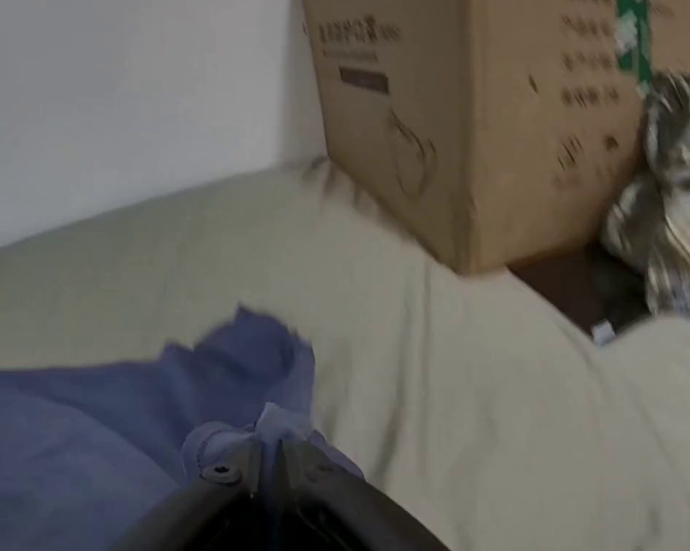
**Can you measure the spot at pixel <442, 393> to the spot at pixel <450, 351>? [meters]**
0.054

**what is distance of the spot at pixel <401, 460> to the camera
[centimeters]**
30.1

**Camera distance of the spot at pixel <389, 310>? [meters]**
0.459

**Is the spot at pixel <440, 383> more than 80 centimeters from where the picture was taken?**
no

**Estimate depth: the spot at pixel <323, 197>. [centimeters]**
75.0

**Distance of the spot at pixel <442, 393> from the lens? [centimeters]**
35.4

